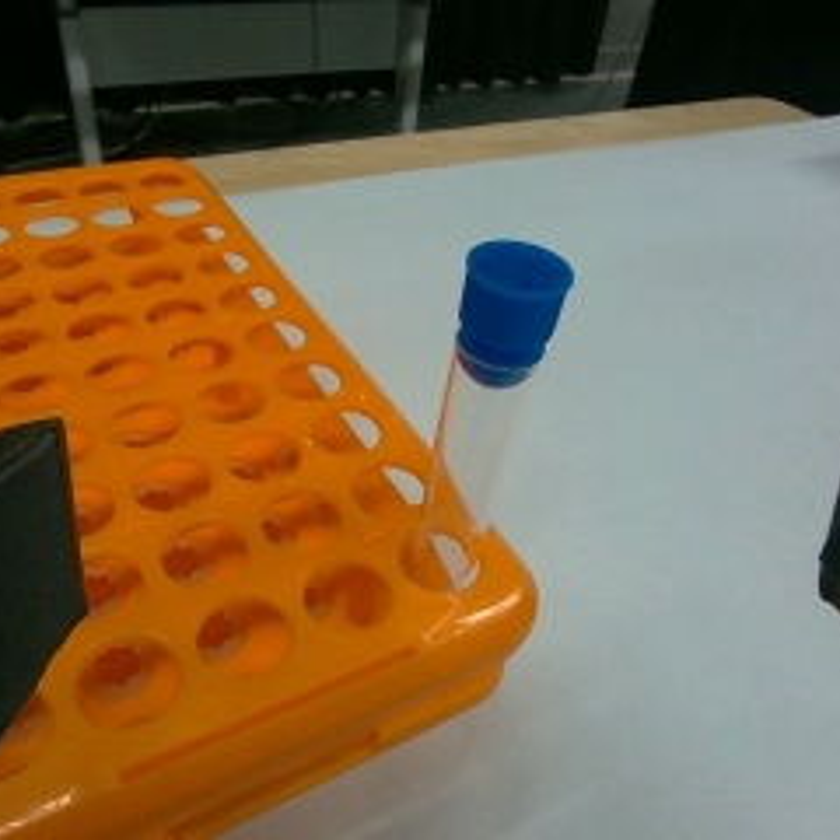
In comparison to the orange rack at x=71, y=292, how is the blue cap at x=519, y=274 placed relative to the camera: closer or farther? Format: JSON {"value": "closer"}
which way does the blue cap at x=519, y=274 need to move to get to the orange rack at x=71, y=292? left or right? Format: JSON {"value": "left"}
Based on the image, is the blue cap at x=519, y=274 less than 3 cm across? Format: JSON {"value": true}
